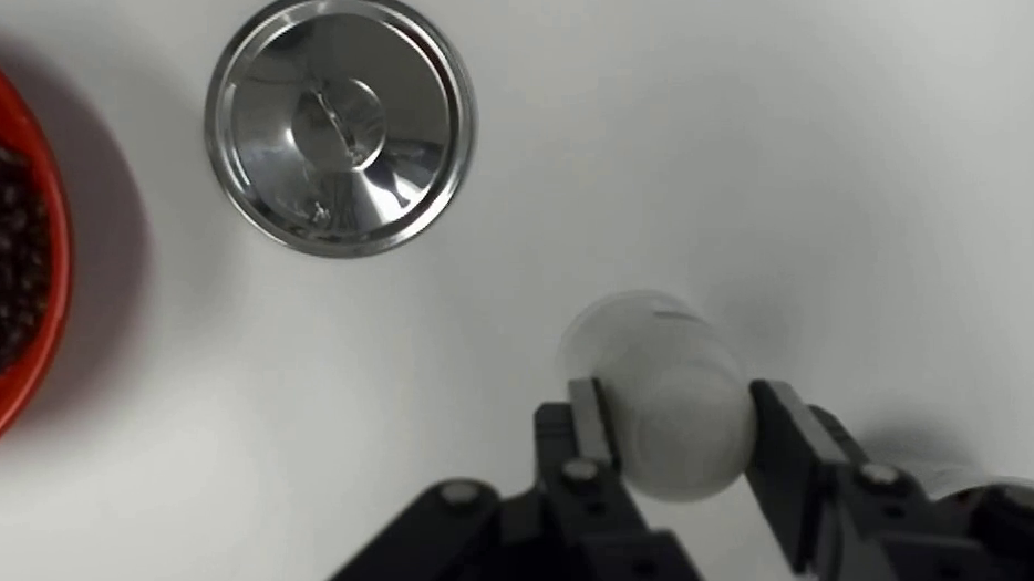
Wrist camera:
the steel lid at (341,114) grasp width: 10 centimeters
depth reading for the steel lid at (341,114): 30 centimeters
